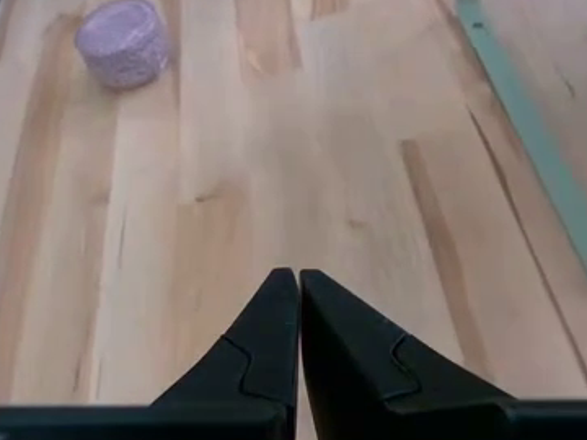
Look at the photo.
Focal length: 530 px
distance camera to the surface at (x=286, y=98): 34.2 centimetres
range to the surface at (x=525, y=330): 23.9 centimetres
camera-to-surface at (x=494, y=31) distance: 34.0 centimetres
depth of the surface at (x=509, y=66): 32.2 centimetres
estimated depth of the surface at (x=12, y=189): 34.3 centimetres
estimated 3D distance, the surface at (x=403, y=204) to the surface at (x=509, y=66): 11.6 centimetres
